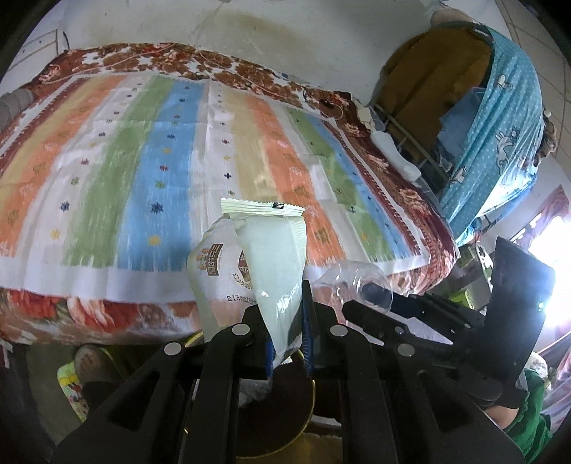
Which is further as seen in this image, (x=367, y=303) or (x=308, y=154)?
(x=308, y=154)

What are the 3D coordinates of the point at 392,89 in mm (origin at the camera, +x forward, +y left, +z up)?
(1076, -673, 954)

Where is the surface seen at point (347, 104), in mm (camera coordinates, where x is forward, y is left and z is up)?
(1171, -369, 833)

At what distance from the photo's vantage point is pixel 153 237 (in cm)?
28.9

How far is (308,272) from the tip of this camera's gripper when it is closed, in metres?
0.254

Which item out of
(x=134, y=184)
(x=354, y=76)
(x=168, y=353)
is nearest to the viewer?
(x=168, y=353)

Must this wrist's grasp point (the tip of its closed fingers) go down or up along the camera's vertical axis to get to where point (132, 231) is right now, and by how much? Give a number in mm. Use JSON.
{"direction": "up", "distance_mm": 41}

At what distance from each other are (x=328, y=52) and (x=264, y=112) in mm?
724

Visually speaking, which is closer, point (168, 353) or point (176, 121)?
point (168, 353)

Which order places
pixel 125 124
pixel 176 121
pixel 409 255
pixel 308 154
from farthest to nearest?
pixel 308 154, pixel 409 255, pixel 176 121, pixel 125 124

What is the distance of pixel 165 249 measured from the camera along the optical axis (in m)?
0.289

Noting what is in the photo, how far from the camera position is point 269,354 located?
0.072 metres

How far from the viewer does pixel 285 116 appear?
80.7 cm

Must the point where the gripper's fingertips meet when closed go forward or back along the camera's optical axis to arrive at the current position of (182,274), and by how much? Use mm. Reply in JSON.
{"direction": "forward", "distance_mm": 152}

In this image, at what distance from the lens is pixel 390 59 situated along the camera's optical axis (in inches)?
38.59

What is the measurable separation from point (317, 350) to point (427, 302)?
0.150m

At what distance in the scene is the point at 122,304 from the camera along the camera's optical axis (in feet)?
0.712

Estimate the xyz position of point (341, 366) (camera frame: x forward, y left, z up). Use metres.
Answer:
(0.065, -0.018, -0.045)

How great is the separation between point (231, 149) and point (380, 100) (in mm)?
1263

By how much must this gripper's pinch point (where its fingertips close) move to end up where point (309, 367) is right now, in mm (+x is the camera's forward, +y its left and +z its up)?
(-64, -7, -11)

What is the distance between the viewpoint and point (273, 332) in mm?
84

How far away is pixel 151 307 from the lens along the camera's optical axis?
9.50 inches

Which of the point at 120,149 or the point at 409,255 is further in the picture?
the point at 409,255

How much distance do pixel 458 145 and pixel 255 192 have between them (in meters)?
0.982

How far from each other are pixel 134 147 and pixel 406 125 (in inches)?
52.90

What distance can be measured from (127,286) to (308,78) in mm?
1385

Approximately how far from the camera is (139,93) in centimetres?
47.4
